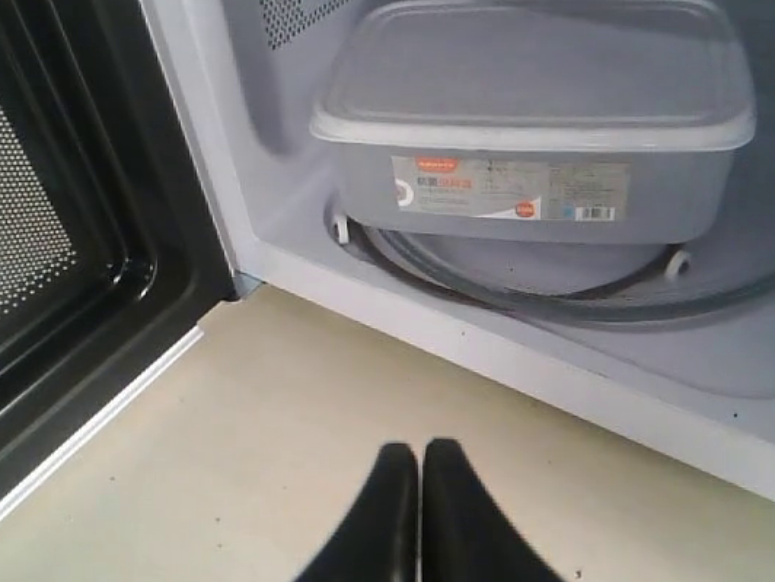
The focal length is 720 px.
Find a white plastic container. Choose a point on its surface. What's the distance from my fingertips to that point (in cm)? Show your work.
Where the fingertips would meet: pixel (416, 491), depth ≈ 12.0 cm
White plastic container: pixel (530, 118), depth ≈ 29.4 cm
Forward = object depth - fingertip depth = 29.4 - 12.0 = 17.4 cm
Right of the fingertips ≈ 4.6 cm
Down from the fingertips ≈ -10.6 cm
Distance = sqrt(forward^2 + right^2 + down^2) = sqrt(17.4^2 + 4.6^2 + (-10.6)^2) = 20.9 cm
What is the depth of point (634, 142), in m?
0.28
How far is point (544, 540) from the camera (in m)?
0.29
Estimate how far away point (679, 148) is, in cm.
28.1
